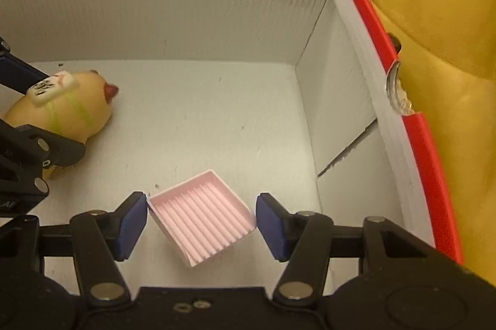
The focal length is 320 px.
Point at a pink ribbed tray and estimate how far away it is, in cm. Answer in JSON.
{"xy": [203, 218], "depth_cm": 14.1}
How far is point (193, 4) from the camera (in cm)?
20.2
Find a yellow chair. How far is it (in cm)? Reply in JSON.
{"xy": [468, 68], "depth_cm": 25.2}
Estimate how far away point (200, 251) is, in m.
0.128
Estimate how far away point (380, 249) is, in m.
0.069
